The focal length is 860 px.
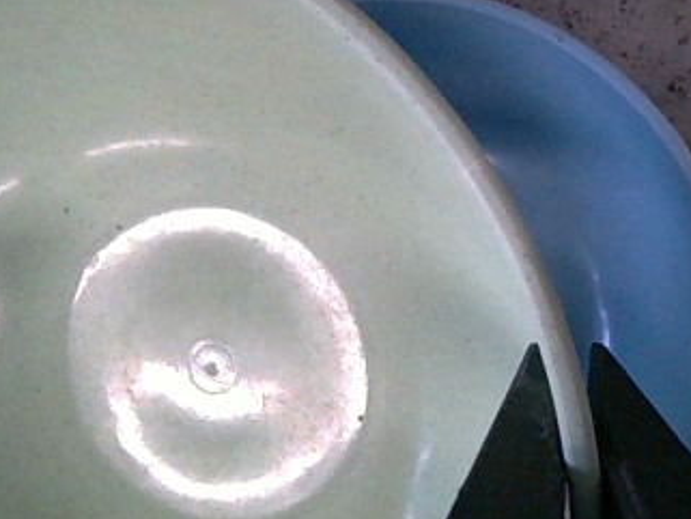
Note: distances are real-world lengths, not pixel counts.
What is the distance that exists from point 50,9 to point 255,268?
49 mm

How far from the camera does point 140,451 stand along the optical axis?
15.1 centimetres

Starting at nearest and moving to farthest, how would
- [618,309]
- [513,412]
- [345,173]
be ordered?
[513,412] < [345,173] < [618,309]

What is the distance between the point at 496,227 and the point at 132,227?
8.1cm

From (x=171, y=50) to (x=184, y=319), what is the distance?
4.6 centimetres

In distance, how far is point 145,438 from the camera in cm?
15.0

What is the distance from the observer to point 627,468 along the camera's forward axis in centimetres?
7.7

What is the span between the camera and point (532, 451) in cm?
8.0

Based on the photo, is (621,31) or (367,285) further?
(621,31)

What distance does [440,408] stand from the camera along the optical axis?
5.06 inches

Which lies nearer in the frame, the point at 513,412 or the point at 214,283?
the point at 513,412

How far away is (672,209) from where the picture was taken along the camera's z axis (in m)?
0.159

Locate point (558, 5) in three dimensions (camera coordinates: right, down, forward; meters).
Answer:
(0.050, -0.060, 0.194)

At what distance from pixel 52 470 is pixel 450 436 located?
0.068 m

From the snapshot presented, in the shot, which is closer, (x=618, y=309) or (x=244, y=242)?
(x=244, y=242)

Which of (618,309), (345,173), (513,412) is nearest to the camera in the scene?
(513,412)

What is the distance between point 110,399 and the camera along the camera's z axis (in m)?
0.151

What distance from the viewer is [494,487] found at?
7.6cm

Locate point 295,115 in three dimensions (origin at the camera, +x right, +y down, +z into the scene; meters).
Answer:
(-0.007, -0.020, 0.121)

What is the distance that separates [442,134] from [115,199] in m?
0.080

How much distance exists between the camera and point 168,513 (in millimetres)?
150

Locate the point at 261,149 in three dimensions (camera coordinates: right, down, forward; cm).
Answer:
(-1.2, -1.7, 13.0)

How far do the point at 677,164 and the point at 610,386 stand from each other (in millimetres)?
77
